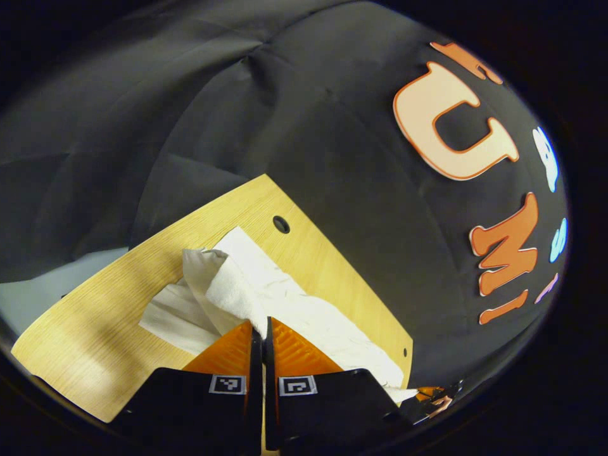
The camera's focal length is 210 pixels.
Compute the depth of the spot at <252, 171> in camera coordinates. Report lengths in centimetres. 60.7
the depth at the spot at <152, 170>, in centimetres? 40.5
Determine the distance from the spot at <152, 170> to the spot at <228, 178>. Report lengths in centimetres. 23.5
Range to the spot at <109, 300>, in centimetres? 14.1
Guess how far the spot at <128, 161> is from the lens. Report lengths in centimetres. 32.9
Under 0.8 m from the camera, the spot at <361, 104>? yep
